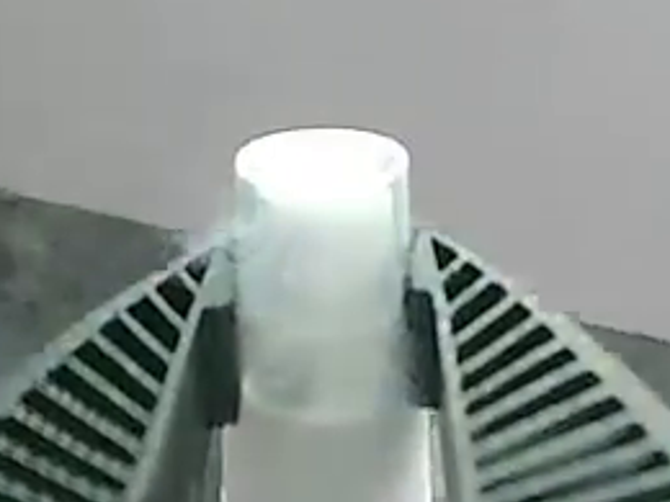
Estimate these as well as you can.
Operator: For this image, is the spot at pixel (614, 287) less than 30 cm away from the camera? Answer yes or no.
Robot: no
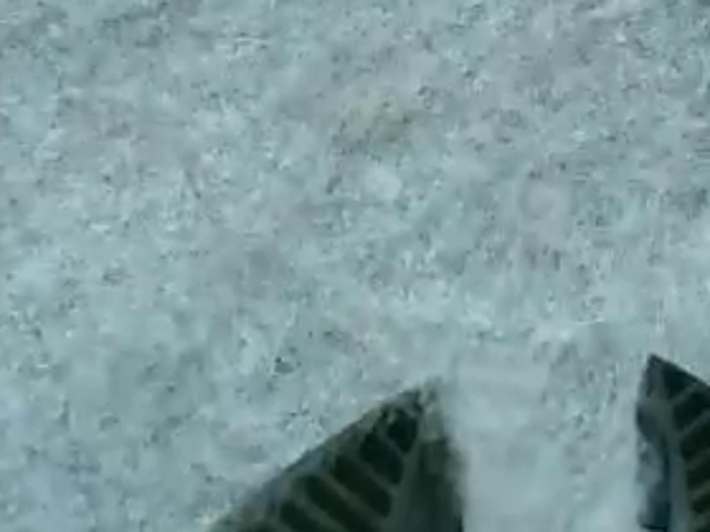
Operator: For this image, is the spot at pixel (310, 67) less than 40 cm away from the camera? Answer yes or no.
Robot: yes
